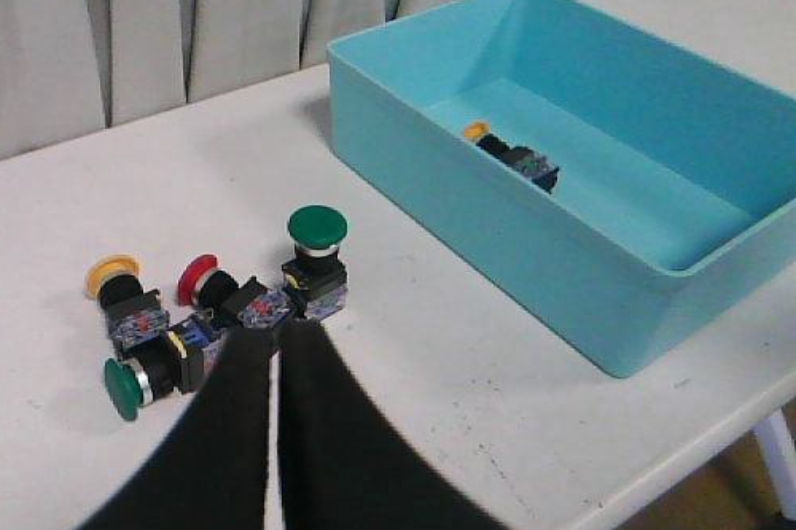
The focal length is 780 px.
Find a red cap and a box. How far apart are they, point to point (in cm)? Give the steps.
Red cap: at (207, 261), depth ≈ 49.3 cm
Box: at (663, 222), depth ≈ 59.0 cm
Difference across the image ≈ 33.3 cm
Depth difference = 59.0 - 49.3 = 9.7 cm
Straight-line distance = √(difference across the image² + depth difference²) = √(33.3² + 9.7²) = 34.7 cm
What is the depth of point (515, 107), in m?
0.715
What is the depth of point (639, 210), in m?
0.605
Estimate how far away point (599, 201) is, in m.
0.616
